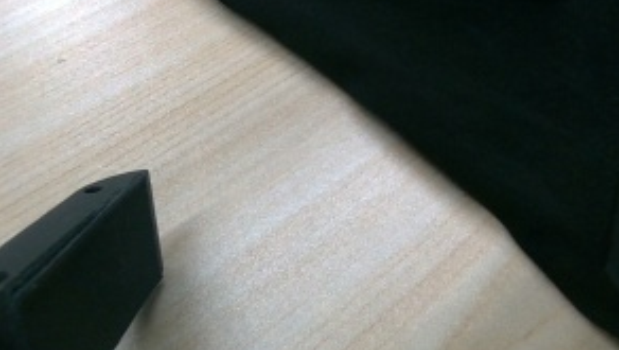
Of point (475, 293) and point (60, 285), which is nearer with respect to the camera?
point (60, 285)

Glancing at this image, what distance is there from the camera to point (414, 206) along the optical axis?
4.21 inches

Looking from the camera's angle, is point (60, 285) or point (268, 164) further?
point (268, 164)

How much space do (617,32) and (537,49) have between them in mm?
25

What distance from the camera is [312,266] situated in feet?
0.335

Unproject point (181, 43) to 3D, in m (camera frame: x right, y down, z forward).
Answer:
(-0.036, -0.038, 0.133)

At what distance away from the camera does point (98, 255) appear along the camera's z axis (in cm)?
7.1

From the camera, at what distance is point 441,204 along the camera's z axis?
10.7cm

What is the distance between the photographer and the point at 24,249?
0.209ft

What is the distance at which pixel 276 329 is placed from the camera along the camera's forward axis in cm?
9.7

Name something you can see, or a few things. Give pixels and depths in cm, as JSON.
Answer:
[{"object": "black cloth", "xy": [533, 58], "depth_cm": 12.2}]

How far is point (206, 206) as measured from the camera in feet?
0.360

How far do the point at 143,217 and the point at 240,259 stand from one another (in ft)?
0.089

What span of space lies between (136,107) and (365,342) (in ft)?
0.270

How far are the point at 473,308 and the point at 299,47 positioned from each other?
8.1cm

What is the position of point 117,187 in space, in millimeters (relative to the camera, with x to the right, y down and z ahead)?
(-32, 2, 80)

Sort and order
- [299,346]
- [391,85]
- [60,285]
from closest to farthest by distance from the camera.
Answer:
[60,285] < [299,346] < [391,85]

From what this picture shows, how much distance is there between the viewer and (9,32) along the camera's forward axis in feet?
0.452
